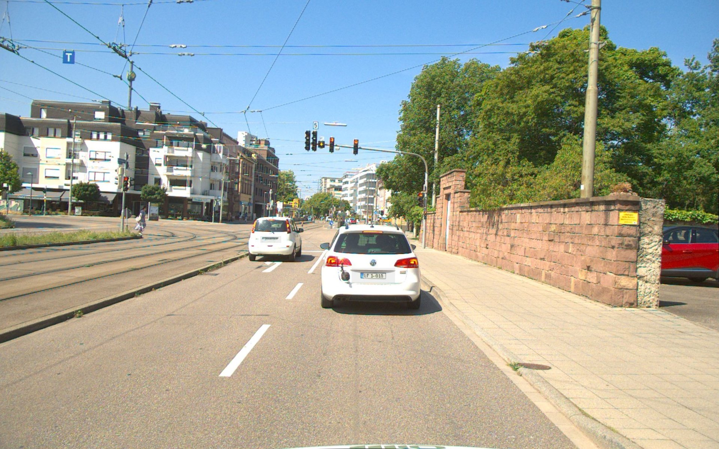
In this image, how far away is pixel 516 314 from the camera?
10.1m

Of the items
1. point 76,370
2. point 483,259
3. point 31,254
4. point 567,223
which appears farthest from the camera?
point 483,259

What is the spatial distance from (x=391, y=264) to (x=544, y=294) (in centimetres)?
462

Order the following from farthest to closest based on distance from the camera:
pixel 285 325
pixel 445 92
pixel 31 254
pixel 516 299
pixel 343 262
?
pixel 445 92
pixel 31 254
pixel 516 299
pixel 343 262
pixel 285 325

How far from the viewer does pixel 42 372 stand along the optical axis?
604 cm

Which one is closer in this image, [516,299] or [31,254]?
[516,299]

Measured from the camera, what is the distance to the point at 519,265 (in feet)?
57.2

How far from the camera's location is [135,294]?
1187 centimetres

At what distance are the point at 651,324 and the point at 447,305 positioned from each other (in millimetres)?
3524

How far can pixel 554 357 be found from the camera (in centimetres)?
691

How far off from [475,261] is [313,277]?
804cm

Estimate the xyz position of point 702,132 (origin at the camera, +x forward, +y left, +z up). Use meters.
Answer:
(31.06, -17.34, 4.35)

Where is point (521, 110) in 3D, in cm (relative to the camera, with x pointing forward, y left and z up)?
(3241, -838, 562)

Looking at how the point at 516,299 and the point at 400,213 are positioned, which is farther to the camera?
the point at 400,213

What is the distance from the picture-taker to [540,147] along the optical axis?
3309 centimetres

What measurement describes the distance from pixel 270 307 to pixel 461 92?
1463 inches

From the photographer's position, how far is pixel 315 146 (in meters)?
34.9

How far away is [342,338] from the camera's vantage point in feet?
26.2

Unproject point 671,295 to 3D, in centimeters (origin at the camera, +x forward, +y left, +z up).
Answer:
(1365, -691, -160)

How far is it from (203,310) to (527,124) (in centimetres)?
2936

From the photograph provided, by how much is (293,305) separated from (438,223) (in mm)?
23394

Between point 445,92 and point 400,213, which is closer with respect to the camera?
point 445,92

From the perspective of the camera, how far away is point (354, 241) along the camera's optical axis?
9.78 m
